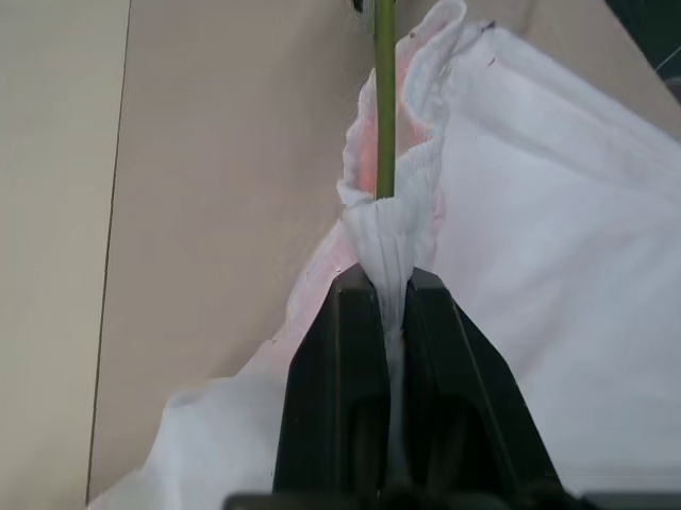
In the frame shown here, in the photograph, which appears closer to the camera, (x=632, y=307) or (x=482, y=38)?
(x=632, y=307)

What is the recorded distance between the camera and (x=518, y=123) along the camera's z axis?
9.92 inches

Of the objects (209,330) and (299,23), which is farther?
(299,23)

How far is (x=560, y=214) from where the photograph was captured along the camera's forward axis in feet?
0.759

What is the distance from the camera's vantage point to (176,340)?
244 millimetres

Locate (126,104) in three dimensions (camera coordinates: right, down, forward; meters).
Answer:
(-0.181, -0.131, 0.352)

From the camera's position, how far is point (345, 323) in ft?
0.227

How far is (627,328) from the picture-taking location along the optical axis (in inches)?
7.87

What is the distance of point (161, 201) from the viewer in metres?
0.292

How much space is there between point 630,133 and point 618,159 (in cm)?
1.5

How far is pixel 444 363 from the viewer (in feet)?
0.211

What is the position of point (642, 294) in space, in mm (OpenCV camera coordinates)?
(150, 18, 205)

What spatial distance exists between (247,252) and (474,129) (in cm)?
16.0

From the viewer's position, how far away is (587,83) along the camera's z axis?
265 mm

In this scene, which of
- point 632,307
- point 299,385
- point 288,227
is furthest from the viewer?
point 288,227

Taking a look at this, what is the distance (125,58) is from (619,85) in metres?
0.401

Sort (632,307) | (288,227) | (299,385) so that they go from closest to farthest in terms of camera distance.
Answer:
(299,385)
(632,307)
(288,227)

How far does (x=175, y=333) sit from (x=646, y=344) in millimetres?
247

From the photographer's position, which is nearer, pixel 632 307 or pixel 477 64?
pixel 632 307

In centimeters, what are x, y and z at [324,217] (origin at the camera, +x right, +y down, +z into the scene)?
(-1.0, -2.5, 25.5)

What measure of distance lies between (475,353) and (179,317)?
0.218 meters

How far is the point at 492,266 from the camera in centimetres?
22.5

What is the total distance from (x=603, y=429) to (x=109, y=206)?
330 millimetres
